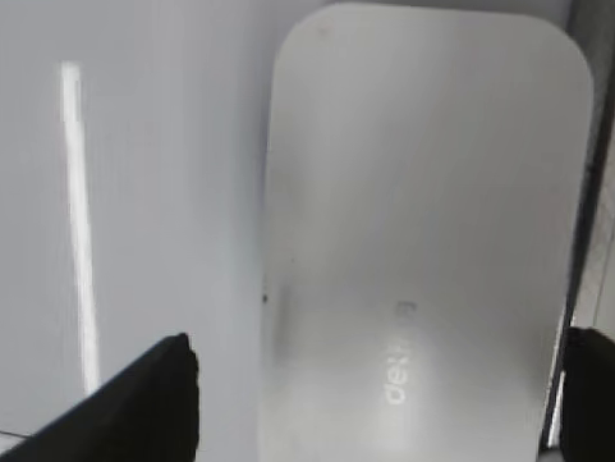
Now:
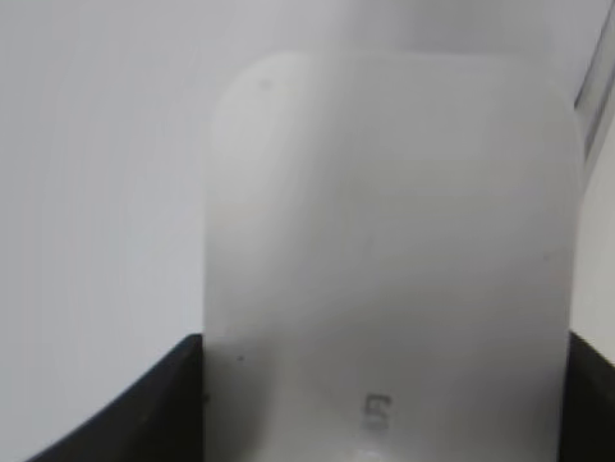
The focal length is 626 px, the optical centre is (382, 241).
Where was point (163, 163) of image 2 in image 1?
out of view
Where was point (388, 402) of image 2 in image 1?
moved
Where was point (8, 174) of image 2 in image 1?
out of view
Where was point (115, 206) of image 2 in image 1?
out of view
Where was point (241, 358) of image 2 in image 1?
moved
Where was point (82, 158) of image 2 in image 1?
out of view
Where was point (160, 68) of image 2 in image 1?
out of view
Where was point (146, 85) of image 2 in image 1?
out of view
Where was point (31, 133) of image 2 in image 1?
out of view
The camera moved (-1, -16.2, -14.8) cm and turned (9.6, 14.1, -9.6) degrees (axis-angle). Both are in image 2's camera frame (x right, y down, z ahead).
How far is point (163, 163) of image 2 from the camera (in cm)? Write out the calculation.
Same point in image 1: out of view, so can't triangulate
Depth: about 28.8 cm
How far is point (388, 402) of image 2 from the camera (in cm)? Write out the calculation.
Same point in image 1: it moved, so can't triangulate
Depth: about 10.7 cm
